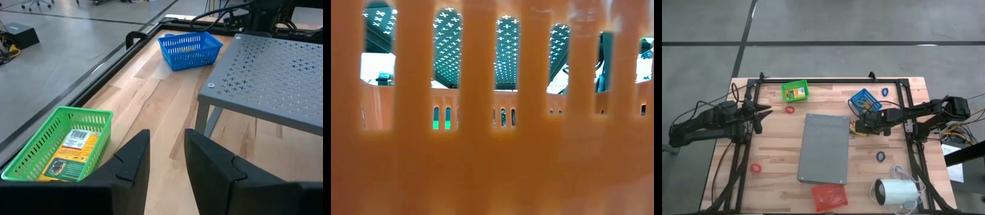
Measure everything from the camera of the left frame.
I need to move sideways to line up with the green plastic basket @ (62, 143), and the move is 16 cm left.
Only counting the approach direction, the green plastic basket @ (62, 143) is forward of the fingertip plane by 23 cm.
